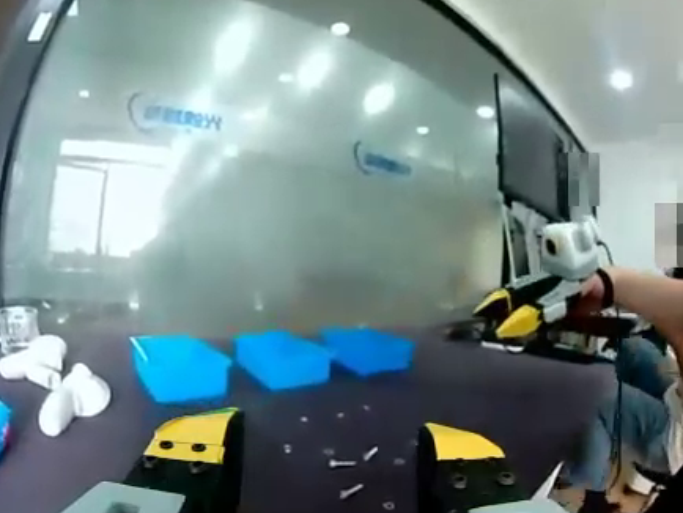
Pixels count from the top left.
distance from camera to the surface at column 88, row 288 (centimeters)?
57.6 cm
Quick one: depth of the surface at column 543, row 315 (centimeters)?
35.0 cm
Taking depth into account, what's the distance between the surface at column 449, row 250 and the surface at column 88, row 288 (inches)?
46.7 in
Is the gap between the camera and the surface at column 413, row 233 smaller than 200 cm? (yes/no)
Yes
